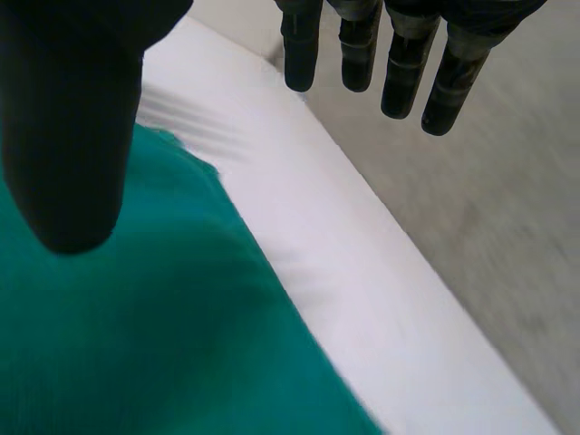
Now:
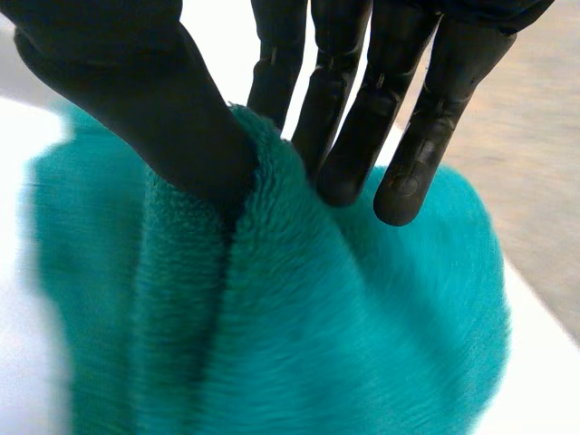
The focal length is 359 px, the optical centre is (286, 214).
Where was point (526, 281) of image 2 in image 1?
[408, 234]
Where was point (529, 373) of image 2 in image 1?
[390, 308]
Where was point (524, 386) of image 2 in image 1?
[382, 318]
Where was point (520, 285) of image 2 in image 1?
[402, 237]
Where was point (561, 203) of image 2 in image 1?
[435, 162]
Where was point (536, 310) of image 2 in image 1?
[413, 258]
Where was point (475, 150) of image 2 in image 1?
[367, 117]
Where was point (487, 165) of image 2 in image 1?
[377, 130]
